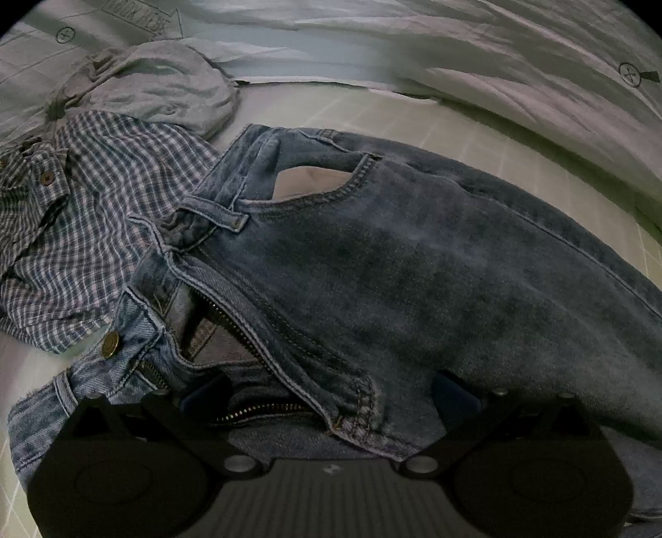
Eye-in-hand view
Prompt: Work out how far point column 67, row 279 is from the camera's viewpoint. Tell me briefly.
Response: 18.4 cm or so.

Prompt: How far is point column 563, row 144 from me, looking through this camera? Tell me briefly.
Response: Depth: 21.4 cm.

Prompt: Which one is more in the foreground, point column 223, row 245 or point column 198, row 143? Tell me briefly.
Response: The closer one is point column 223, row 245.

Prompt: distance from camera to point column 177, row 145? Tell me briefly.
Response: It's roughly 24.1 cm from the lens.

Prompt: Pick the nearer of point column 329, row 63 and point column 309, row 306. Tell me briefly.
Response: Point column 309, row 306, it seems.

